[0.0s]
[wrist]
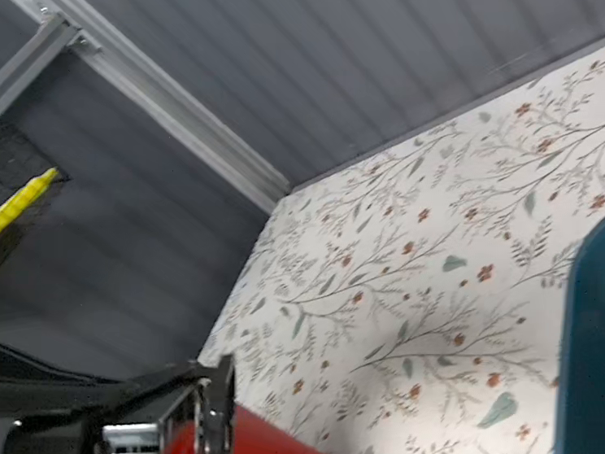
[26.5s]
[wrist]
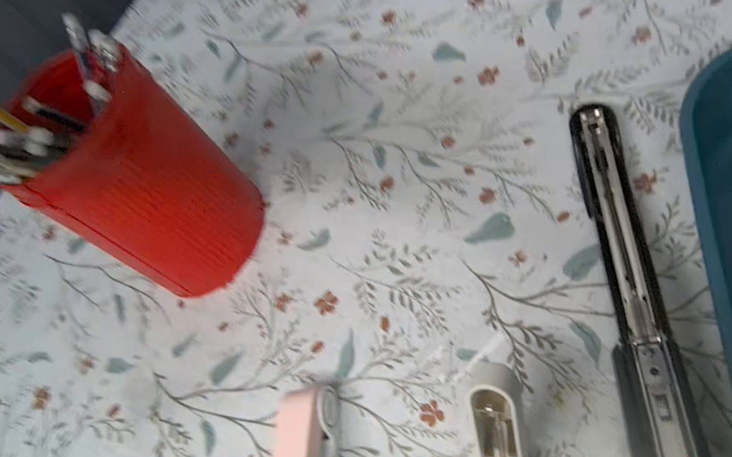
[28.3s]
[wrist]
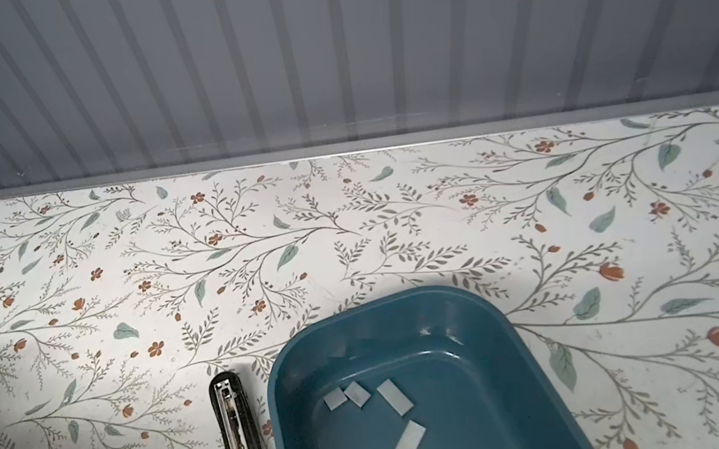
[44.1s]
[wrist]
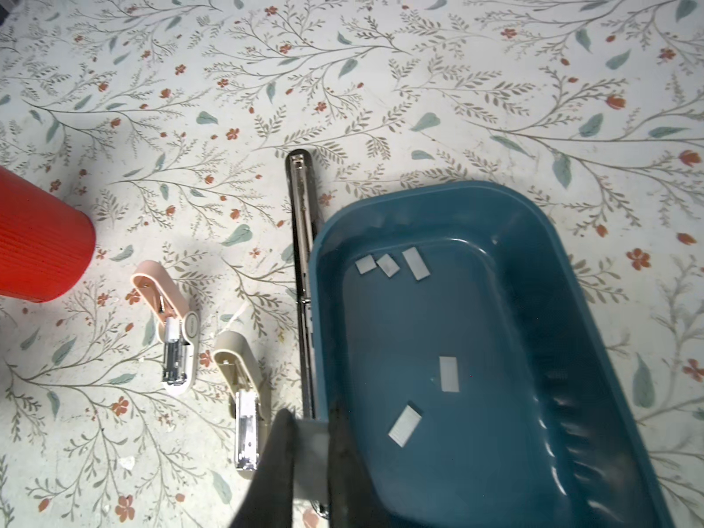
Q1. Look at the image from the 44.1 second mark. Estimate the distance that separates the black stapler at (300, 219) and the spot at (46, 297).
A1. 11.2 inches

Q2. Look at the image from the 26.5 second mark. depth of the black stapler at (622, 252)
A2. 11.3 inches

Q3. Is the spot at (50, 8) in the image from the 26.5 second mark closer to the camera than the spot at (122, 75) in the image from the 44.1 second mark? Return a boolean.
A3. false

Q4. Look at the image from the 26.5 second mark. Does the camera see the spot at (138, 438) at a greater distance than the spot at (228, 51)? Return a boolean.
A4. false

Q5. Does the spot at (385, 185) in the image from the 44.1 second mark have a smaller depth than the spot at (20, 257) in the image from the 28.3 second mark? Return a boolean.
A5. true

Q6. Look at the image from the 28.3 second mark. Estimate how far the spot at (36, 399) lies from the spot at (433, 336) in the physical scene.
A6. 14.7 inches

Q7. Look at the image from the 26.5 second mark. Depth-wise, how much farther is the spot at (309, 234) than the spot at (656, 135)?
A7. 3.1 inches

